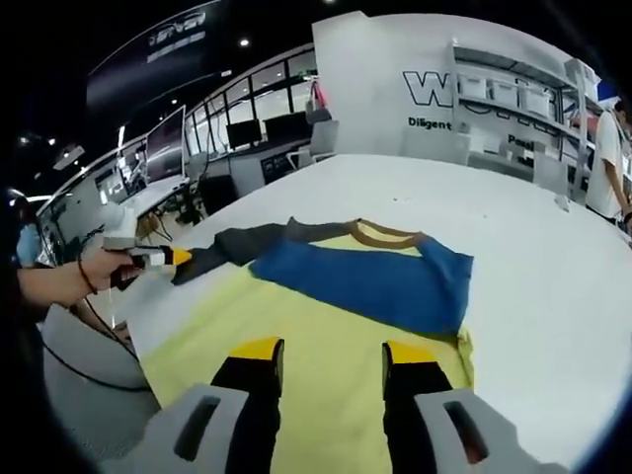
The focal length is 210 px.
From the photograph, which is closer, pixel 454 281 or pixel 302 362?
pixel 302 362

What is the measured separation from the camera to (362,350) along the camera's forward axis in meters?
0.192

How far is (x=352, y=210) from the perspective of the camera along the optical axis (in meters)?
0.459

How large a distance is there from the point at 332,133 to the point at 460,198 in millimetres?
1860

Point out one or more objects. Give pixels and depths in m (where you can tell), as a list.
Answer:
- brown ribbed collar (380, 235): 0.354 m
- blue band (365, 281)
- garment (326, 326): 0.222 m

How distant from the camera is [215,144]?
4490 mm

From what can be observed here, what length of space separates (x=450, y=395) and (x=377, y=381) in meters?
0.125

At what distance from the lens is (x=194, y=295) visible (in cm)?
28.1

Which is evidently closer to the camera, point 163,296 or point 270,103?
point 163,296

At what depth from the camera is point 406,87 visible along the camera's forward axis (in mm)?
1852

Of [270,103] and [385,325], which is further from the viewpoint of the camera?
[270,103]

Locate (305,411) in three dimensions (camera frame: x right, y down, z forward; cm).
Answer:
(-1.9, 14.6, 14.3)

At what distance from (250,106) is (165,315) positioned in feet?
15.568

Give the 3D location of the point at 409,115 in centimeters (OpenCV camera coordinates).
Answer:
(100.5, -162.3, 204.5)

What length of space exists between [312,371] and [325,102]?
2852mm

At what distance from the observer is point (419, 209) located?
43.3 centimetres

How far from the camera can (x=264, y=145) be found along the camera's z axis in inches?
97.99

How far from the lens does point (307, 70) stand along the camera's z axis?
2821 mm
